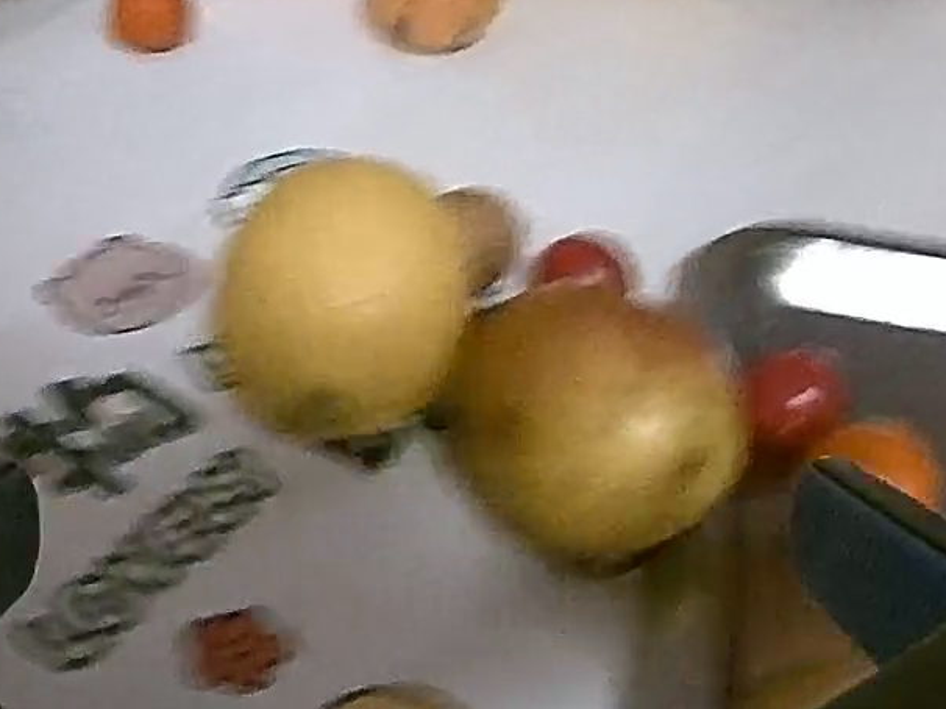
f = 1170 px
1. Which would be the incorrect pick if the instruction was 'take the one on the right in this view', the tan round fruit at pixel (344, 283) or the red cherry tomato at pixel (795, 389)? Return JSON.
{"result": "the tan round fruit"}
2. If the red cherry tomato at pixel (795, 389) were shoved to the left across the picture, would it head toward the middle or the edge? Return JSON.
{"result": "the middle"}
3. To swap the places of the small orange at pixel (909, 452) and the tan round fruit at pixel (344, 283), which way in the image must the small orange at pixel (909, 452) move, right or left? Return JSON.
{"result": "left"}
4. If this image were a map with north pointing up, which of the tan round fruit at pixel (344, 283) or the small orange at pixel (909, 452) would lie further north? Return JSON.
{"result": "the tan round fruit"}
